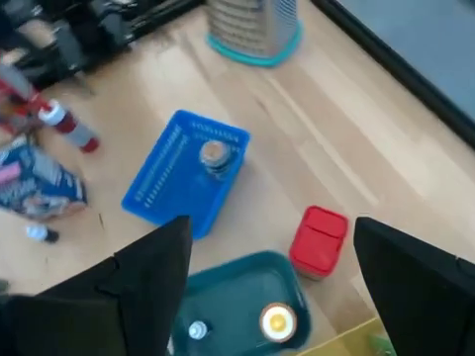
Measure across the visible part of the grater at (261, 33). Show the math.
Real span ≈ 15.0 cm
Endpoints: (209, 33), (300, 33)
Span in the image = 300 − 209 = 91 px
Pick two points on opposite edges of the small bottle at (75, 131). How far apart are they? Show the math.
Real span ≈ 9.5 cm
Endpoints: (44, 107), (96, 147)
Span in the image = √((96 − 44)² + (147 − 107)²) = 66 px
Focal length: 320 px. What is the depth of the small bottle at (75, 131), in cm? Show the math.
Depth = focal length × real span / span in the image = 320 × 9.5 / 66 = 46.1 cm
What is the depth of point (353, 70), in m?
0.501
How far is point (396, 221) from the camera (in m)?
0.405
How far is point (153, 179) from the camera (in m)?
0.431
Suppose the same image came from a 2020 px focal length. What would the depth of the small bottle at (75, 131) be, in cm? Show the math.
Depth = focal length × real span / span in the image = 2020 × 9.5 / 66 = 290.8 cm
